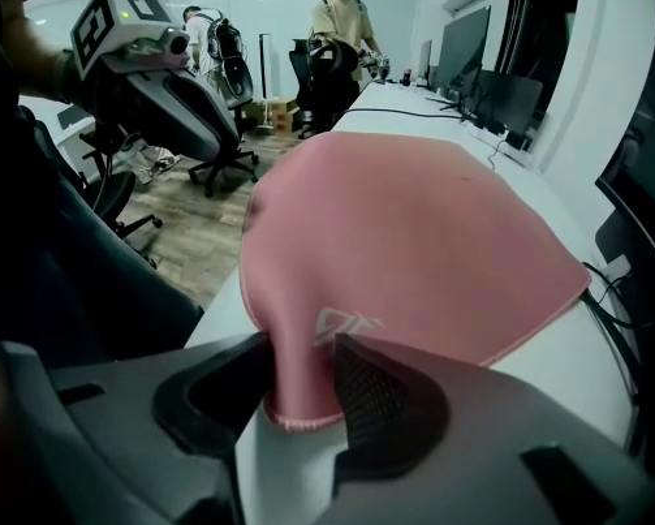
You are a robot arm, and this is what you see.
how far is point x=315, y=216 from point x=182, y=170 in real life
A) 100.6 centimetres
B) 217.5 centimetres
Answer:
B
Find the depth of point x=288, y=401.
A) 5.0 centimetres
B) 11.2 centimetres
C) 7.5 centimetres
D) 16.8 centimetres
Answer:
B
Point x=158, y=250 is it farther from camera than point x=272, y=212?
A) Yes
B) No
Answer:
A
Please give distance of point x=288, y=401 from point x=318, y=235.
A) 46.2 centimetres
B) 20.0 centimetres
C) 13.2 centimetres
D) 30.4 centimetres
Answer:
C
